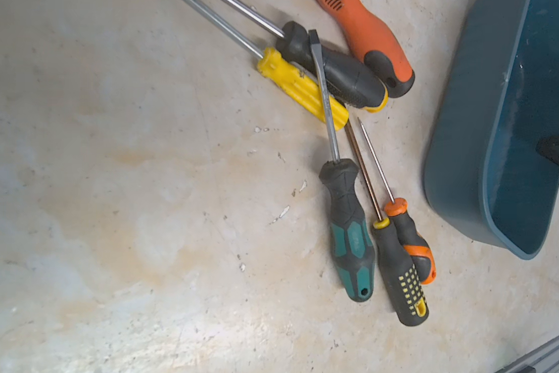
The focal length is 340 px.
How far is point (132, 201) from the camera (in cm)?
16.7
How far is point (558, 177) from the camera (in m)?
0.346
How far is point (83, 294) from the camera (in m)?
0.157
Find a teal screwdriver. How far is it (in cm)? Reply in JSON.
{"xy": [352, 243], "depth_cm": 23.0}
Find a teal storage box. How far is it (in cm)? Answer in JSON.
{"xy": [483, 146], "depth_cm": 26.3}
